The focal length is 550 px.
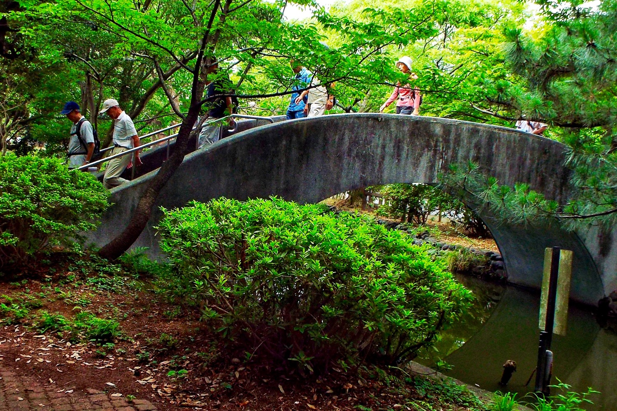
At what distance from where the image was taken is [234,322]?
3.85 meters

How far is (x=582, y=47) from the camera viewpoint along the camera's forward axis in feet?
23.5

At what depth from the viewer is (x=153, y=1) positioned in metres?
11.5

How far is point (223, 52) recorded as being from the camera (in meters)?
6.40

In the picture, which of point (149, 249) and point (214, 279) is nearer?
point (214, 279)

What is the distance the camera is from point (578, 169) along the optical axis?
7961 mm

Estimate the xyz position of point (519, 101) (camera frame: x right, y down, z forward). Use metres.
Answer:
(2.86, -1.42, 7.46)

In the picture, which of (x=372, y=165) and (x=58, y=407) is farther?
(x=372, y=165)

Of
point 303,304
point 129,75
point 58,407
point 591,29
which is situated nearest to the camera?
point 58,407

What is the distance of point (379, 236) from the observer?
4.25m

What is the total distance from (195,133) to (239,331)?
4864 mm

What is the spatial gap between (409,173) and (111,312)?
5832mm

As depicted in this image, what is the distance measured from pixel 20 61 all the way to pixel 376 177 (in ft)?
22.2

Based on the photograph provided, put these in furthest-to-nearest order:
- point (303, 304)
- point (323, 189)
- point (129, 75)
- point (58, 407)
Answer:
1. point (129, 75)
2. point (323, 189)
3. point (303, 304)
4. point (58, 407)

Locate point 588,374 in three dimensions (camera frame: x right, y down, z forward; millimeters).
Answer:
(4290, 2590, 8406)

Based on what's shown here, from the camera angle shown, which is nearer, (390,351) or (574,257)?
(390,351)

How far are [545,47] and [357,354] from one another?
561 centimetres

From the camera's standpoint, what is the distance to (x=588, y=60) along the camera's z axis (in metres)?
7.08

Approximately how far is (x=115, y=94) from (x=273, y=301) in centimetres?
980

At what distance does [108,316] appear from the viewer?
15.7ft

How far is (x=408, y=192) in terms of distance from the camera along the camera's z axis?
19469mm

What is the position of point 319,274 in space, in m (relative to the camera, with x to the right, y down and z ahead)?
(0.07, 0.45, 3.55)

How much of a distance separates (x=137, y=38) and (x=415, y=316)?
434 centimetres
